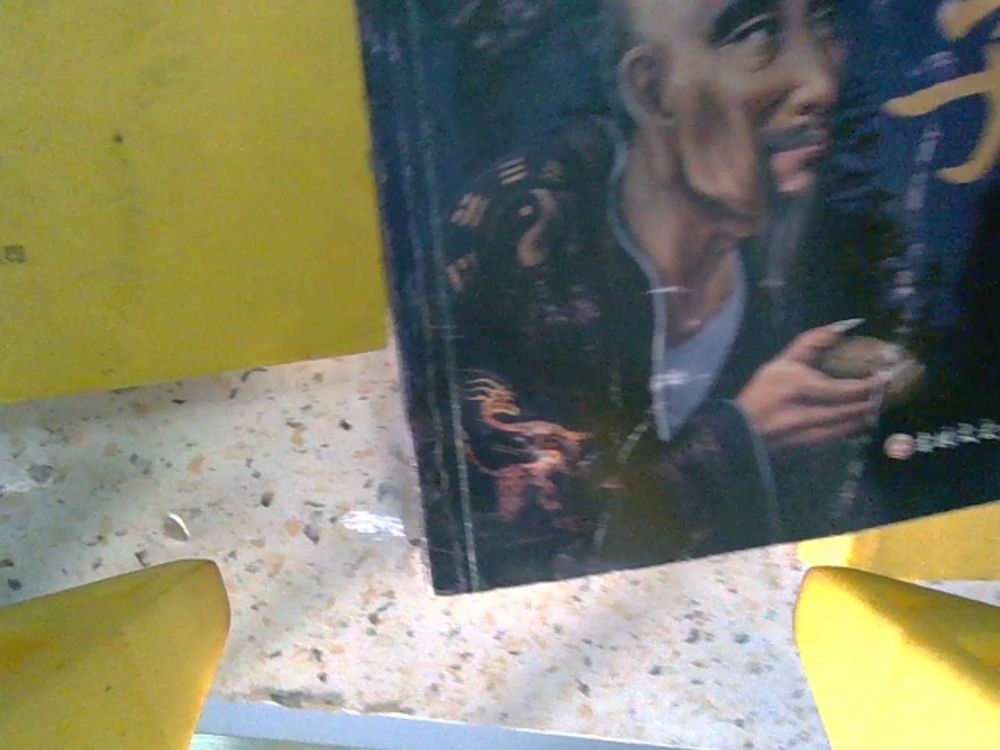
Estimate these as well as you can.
To be level with the dark paper-covered portrait book, the gripper must still advance 3.7 cm.
Measured left/right from the fingertips, the dark paper-covered portrait book sits 3.1 cm right.
In end-effector coordinates, the vertical delta from the gripper's pointing axis to the dark paper-covered portrait book is 4.8 cm up.
